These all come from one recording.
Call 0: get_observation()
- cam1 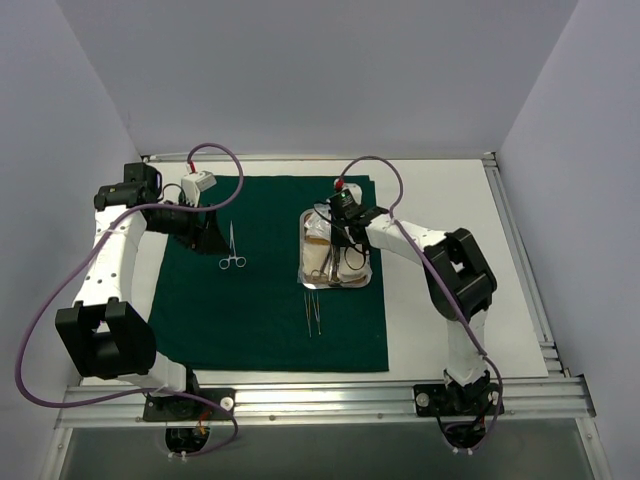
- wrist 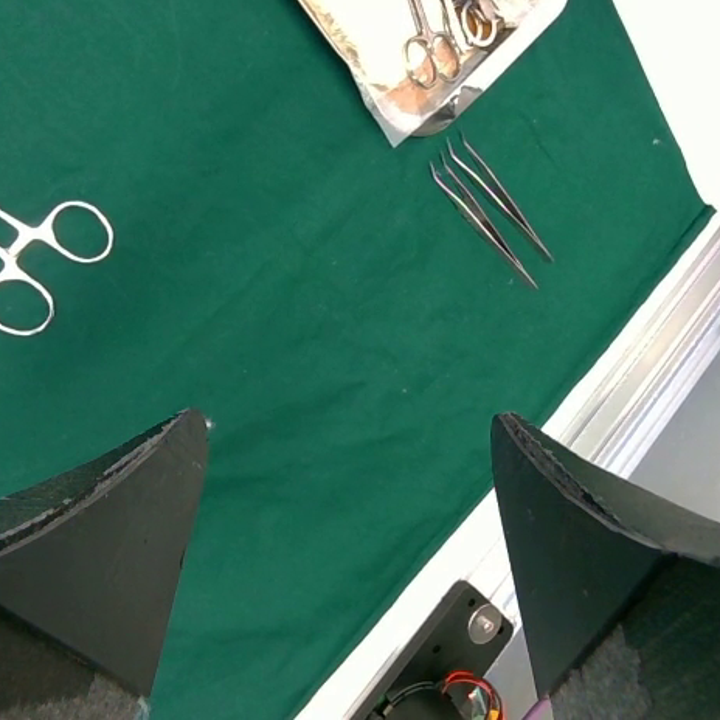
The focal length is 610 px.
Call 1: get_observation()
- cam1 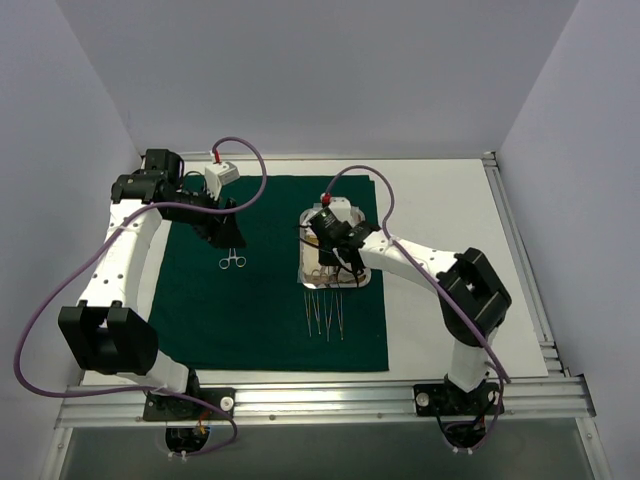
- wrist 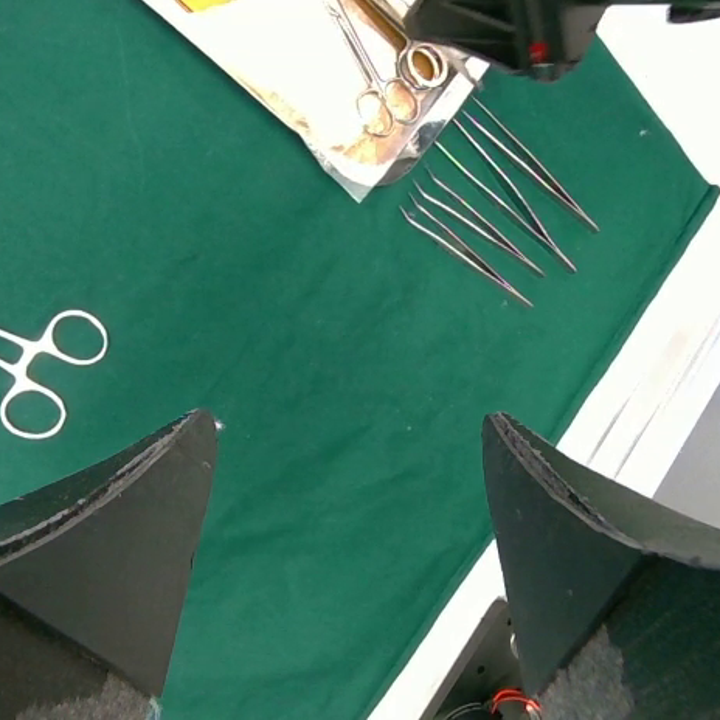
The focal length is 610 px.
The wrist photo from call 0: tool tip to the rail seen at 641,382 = 41.7 centimeters
